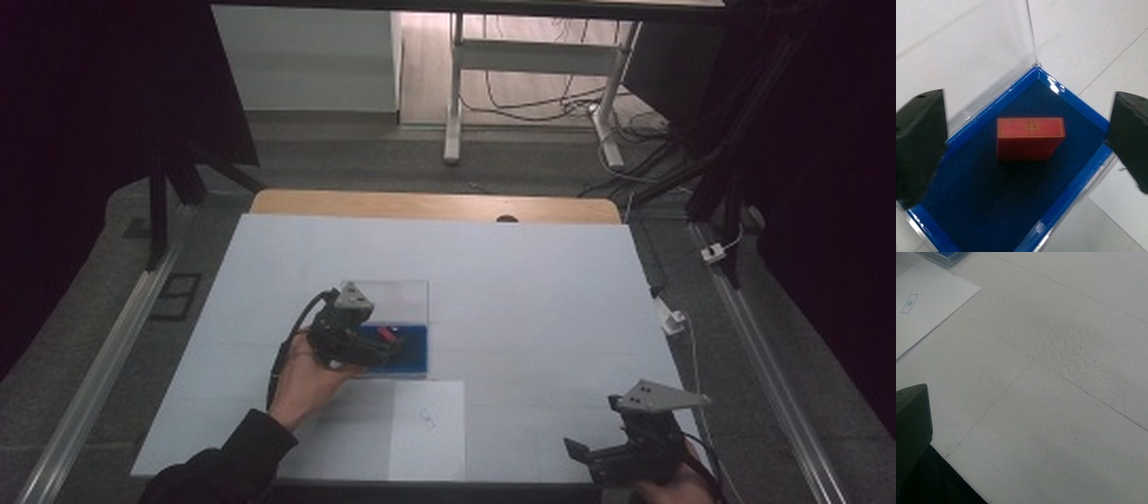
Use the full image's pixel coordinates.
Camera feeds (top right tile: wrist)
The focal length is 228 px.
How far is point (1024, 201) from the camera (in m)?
0.135
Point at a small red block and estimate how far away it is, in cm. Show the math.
Pixel: (1030, 138)
Opposite edges: (996, 139), (1064, 138)
Apparent size = sqrt((1064 - 996)^2 + (139 - 138)^2) = 68 px
Physical size ≈ 3.3 cm
Distance = focal length * physical size / apparent size = 228 * 3.3 / 68 = 11.1 cm
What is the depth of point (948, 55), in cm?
19.5
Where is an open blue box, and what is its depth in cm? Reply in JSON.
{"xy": [963, 209], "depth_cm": 13.1}
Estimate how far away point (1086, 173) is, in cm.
14.3
